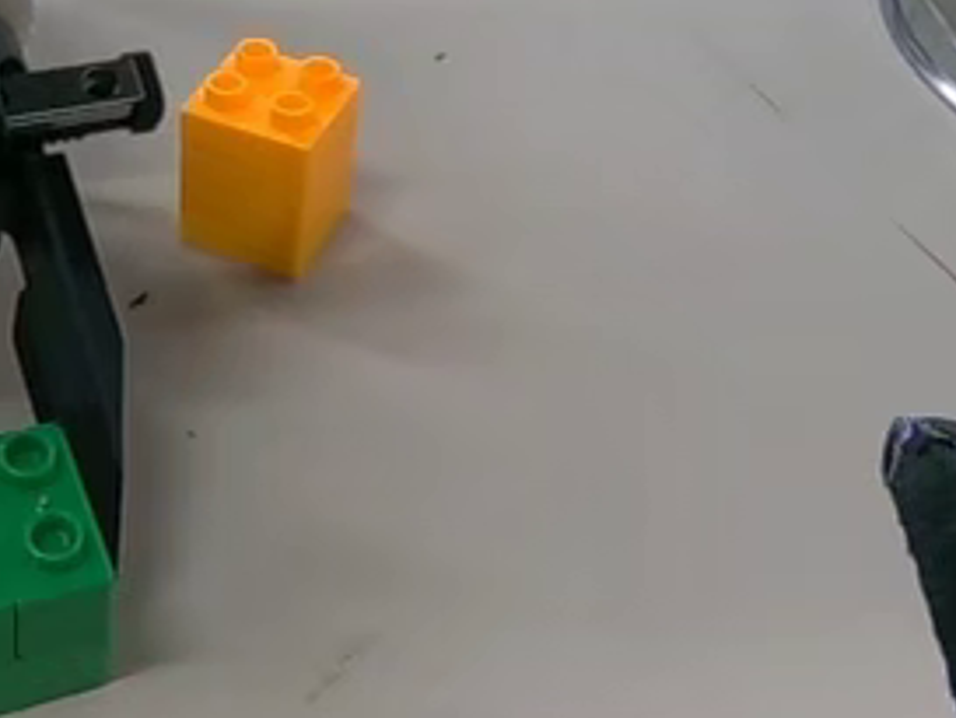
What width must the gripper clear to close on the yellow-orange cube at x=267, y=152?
roughly 3.8 cm

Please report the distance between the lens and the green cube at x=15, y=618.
roughly 20.5 cm

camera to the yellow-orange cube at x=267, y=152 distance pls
roughly 28.8 cm

